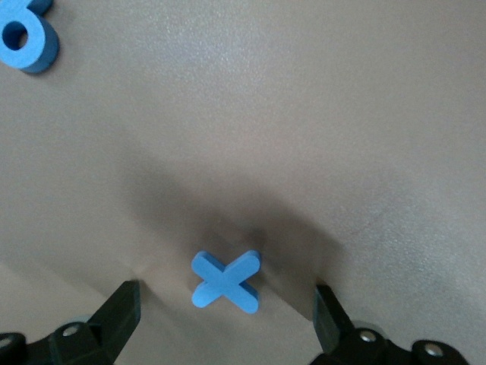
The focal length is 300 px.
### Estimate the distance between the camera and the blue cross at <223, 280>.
0.137 m

